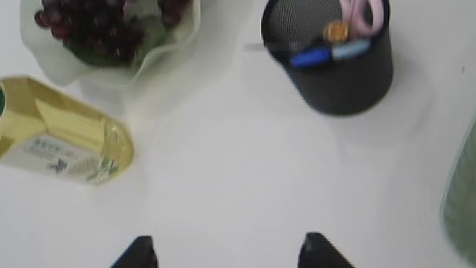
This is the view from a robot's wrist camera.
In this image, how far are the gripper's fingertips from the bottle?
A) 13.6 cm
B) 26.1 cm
B
